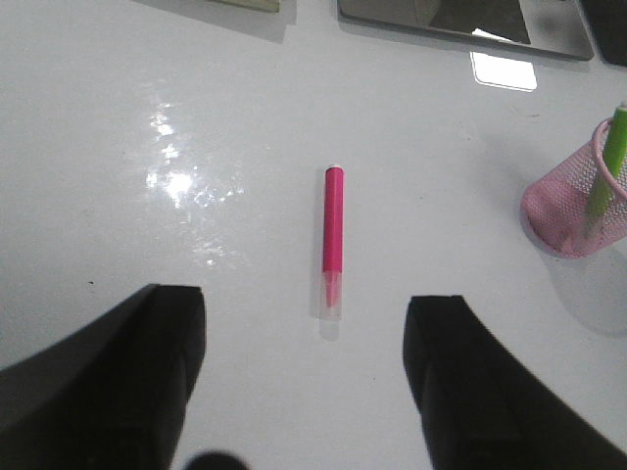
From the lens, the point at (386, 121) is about 45.7 cm away.
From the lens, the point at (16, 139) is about 36.6 cm away.
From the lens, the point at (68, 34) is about 42.0 cm away.
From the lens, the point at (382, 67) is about 48.9 cm away.
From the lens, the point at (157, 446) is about 7.8 cm away.
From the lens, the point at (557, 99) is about 52.5 cm away.
